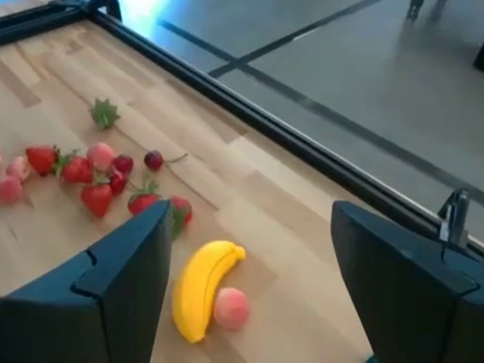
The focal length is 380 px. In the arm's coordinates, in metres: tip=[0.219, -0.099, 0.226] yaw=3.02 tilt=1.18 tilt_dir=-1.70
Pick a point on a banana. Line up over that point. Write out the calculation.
Banana: pixel (203, 282)
Where the gripper would land: below the picture
Error right in the picture: about -0.030 m
Error up in the picture: about 0.093 m
Picture right, in the arm's axes = (cos(yaw), sin(yaw)) = (cos(3.02), sin(3.02)) = (-0.993, 0.121)
Picture up, in the arm's axes = (-sin(yaw), cos(yaw)) = (-0.121, -0.993)
Move = error right * picture right + error up * picture up = -0.030 * (-0.993, 0.121) + 0.093 * (-0.121, -0.993) = (0.019, -0.096) m
Goal = tip + move = (0.219, -0.099) + (0.019, -0.096) = (0.238, -0.195) m
Distance to move = sqrt(0.019^2 + (-0.096)^2) = 0.098 m
Lined up to begin with (within 0.02 m)? 0.098 >= 0.02, so no
